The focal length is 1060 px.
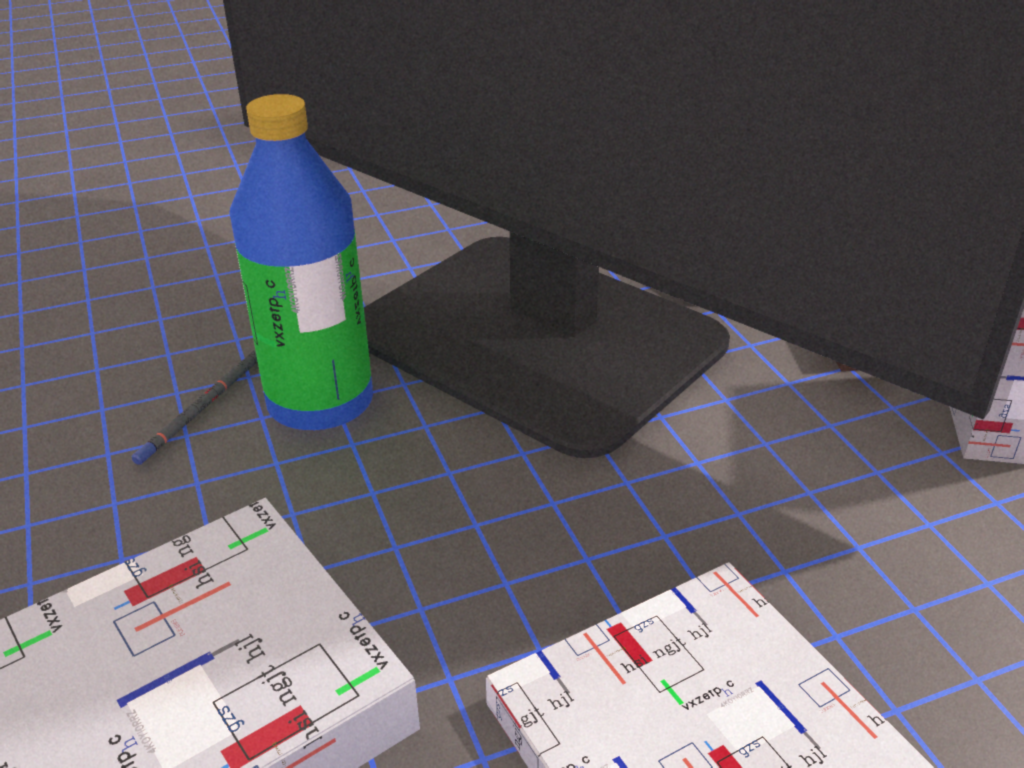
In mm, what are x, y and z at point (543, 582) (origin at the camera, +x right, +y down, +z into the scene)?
(16, 102, 544)

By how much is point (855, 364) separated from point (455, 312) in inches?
11.05

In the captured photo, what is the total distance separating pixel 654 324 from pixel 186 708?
397 mm

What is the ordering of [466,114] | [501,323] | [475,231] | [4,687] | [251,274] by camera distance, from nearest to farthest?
1. [4,687]
2. [251,274]
3. [466,114]
4. [501,323]
5. [475,231]

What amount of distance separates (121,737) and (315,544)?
15.7cm

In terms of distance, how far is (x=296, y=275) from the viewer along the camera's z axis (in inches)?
22.75

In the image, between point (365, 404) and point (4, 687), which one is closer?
point (4, 687)

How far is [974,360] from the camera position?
510 mm

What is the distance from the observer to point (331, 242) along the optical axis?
577 millimetres

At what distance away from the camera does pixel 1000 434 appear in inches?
23.69

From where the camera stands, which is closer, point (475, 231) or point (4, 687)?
point (4, 687)

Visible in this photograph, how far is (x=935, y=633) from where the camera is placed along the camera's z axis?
51.5 centimetres

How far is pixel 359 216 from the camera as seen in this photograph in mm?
860

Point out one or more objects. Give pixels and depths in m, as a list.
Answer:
- pen (194, 409): 0.651 m

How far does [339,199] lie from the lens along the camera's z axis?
0.579 m

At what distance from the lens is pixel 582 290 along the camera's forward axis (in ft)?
2.253

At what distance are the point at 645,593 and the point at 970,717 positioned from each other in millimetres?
157

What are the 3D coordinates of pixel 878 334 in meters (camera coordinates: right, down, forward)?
(0.186, -0.025, 0.538)
